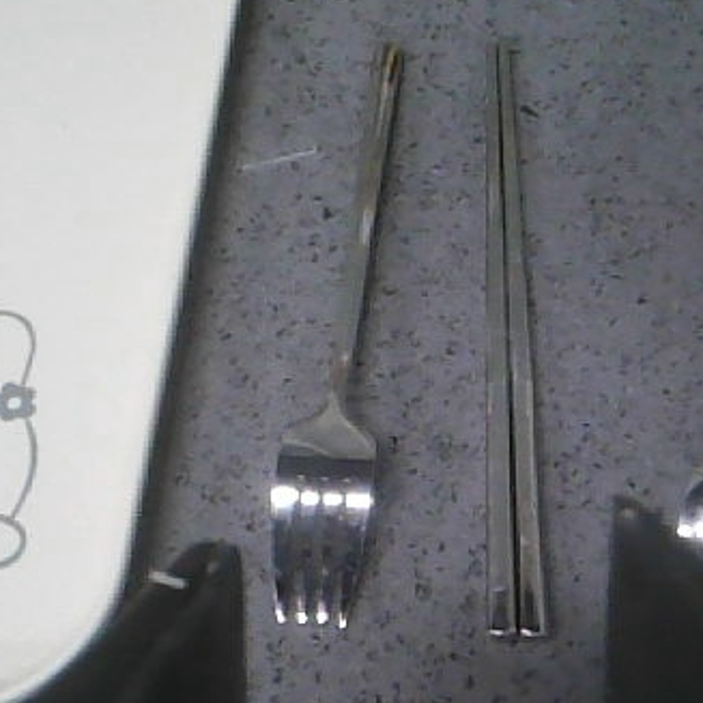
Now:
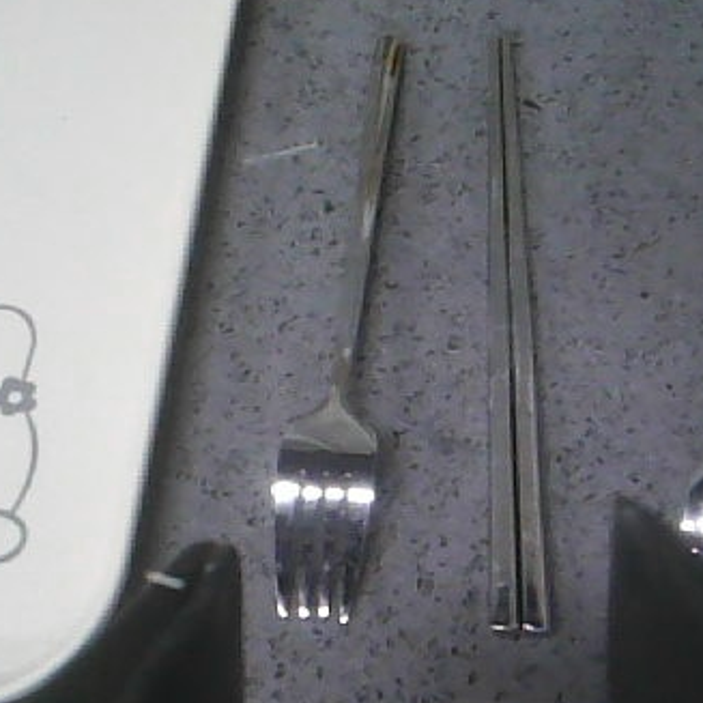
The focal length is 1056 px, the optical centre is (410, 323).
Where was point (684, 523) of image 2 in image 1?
[681, 528]
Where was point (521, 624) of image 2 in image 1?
[519, 629]
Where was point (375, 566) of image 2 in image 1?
[373, 571]
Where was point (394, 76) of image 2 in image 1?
[392, 83]
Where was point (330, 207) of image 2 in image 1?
[328, 213]
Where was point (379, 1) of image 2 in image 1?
[377, 8]
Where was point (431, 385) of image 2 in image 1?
[429, 391]
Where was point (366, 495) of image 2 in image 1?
[364, 500]
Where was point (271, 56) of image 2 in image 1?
[270, 63]
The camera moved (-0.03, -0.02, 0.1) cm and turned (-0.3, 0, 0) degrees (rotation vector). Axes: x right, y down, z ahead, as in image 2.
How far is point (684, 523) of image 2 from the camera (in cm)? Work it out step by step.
Same point in image 1: (681, 528)
Lens distortion: small
Corrected for the turn = (681, 528) rotated by (0.3, 0, 0) degrees = (681, 522)
Parallax in x = 681 − 684 = -3 px, too small to triangulate
Depth ≈ 25.8 cm
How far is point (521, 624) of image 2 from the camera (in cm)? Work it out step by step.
Same point in image 1: (519, 629)
Lens distortion: small
Corrected for the turn = (519, 629) rotated by (0.3, 0, 0) degrees = (519, 623)
Parallax in x = 519 − 521 = -2 px, too small to triangulate
Depth ≈ 24.6 cm
